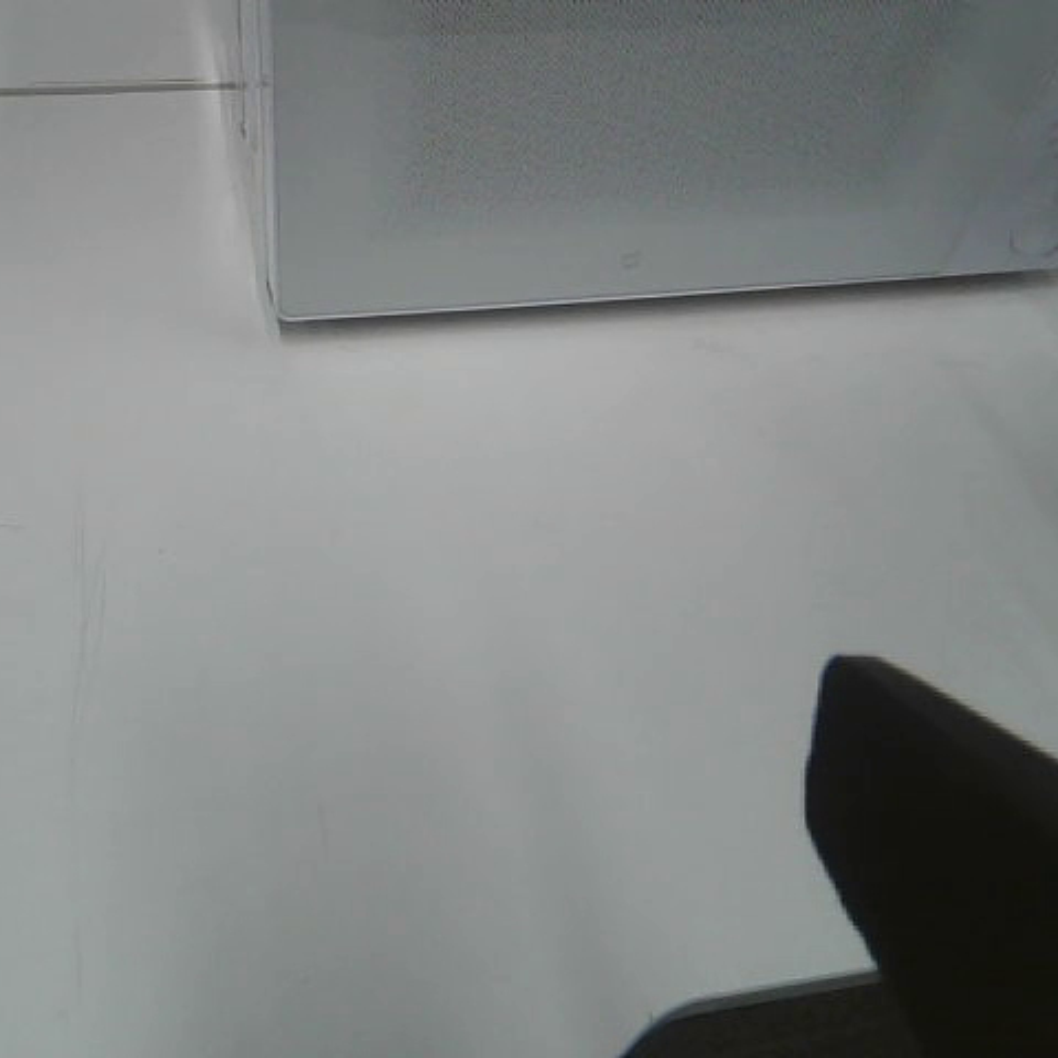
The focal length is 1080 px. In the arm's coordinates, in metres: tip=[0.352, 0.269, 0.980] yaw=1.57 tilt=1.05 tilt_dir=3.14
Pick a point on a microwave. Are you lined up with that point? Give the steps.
Microwave: at (455, 155)
Where the gripper would land, going straight down: below the image
Offset right in the image ≈ 0.035 m
Offset up in the image ≈ 0.347 m
Image right, in the arm's axes = (cos(yaw), sin(yaw)) = (cos(1.57), sin(1.57)) = (0.001, 1.000)
Image up, in the arm's axes = (-sin(yaw), cos(yaw)) = (-1.000, 0.001)
Move = offset right × image right + offset up × image up = 0.035 × (0.001, 1.000) + 0.347 × (-1.000, 0.001) = (-0.347, 0.035) m
Goal = tip + move = (0.352, 0.269) + (-0.347, 0.035) = (0.005, 0.304) m
Distance to move = √((-0.347)² + 0.035²) = 0.349 m
Lined up (within 0.02 m)? 0.349 ≥ 0.02, so no
